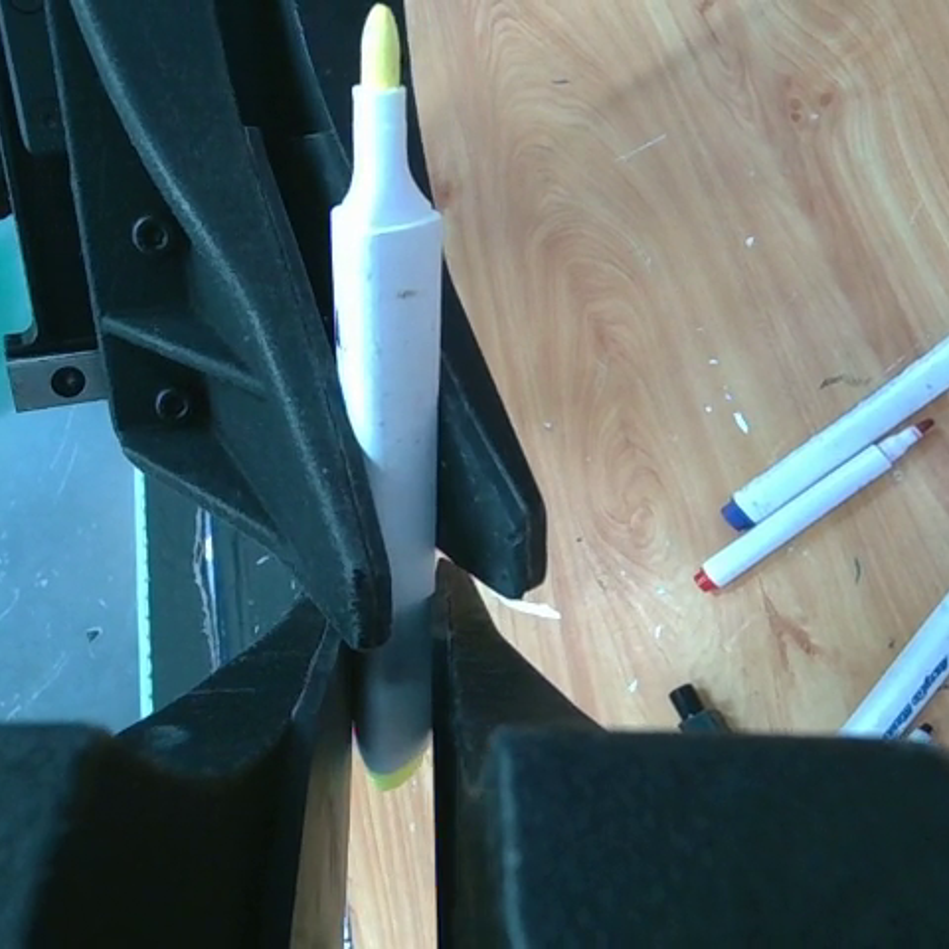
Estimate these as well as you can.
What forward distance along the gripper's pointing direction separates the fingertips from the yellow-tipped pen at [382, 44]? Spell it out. One centimetre.
